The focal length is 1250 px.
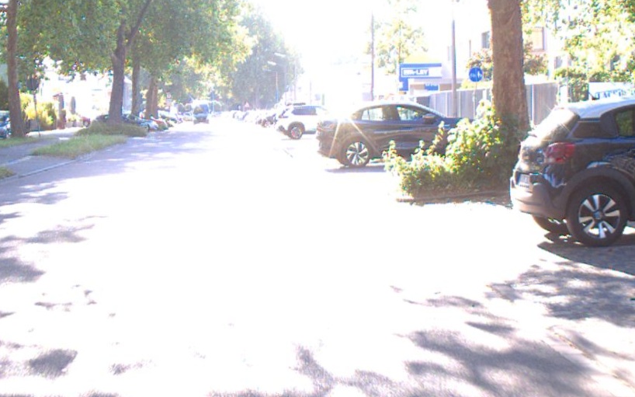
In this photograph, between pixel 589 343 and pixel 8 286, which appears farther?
pixel 8 286

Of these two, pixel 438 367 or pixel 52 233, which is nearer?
pixel 438 367

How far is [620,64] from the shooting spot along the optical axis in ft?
170

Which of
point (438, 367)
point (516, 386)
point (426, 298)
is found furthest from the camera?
point (426, 298)

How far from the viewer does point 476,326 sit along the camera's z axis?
8767 millimetres

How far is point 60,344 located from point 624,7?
43726mm

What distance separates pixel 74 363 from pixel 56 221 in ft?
31.8

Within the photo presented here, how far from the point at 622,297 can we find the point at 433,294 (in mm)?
1487

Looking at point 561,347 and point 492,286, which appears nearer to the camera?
point 561,347

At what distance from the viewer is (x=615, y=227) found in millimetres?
13387

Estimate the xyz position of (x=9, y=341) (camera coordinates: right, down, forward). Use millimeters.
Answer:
(-1954, 863, 7949)

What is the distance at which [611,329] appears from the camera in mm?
8548

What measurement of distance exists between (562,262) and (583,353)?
3.96m

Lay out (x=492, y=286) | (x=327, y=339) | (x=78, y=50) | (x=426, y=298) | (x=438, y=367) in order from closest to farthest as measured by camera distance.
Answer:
(x=438, y=367) < (x=327, y=339) < (x=426, y=298) < (x=492, y=286) < (x=78, y=50)

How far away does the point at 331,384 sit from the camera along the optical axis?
6.81 metres

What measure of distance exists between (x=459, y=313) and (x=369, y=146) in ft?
76.7

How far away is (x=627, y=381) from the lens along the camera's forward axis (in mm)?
7201

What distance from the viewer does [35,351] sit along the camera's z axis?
25.1 feet

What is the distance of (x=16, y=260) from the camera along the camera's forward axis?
12.3m

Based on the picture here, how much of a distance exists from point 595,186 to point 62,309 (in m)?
6.38

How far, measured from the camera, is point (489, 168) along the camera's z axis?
2035 cm

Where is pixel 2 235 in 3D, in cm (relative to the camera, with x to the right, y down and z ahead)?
(-382, 43, 1512)

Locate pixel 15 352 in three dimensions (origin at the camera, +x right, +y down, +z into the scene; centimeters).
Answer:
(-183, 88, 758)
